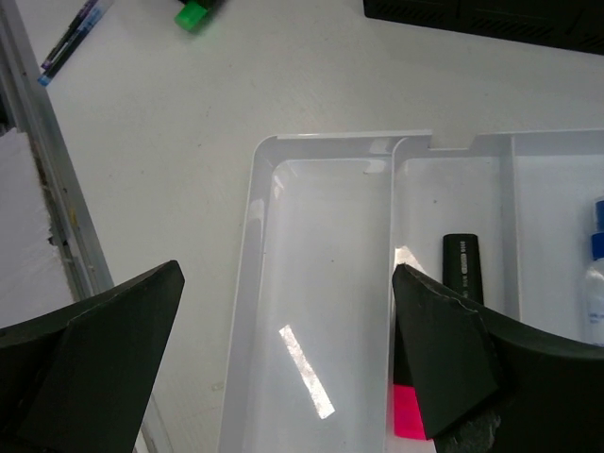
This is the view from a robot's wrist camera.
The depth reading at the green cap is 37 cm.
